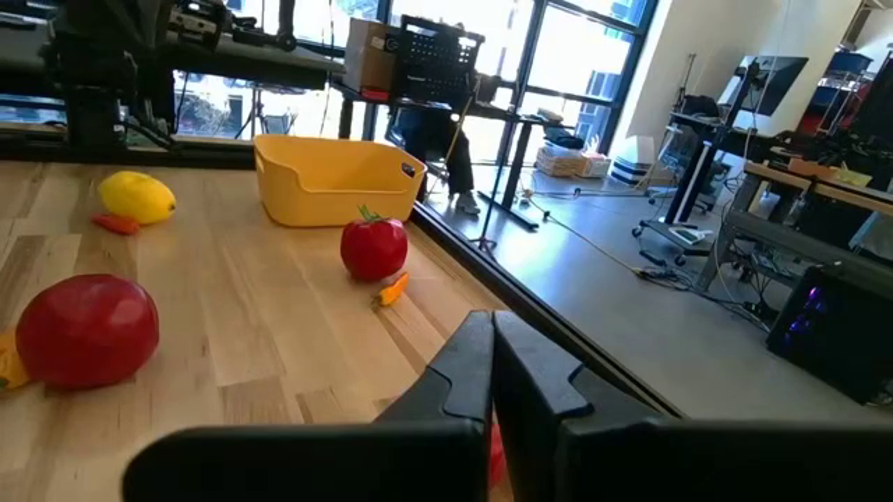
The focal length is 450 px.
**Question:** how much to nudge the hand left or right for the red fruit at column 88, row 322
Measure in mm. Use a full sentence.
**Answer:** The lateral move that lines the hand up with the red fruit at column 88, row 322 is 216 millimeters left.

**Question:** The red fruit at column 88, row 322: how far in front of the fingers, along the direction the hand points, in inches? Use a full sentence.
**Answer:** To be level with the red fruit at column 88, row 322, the gripper must still advance 4.9 inches.

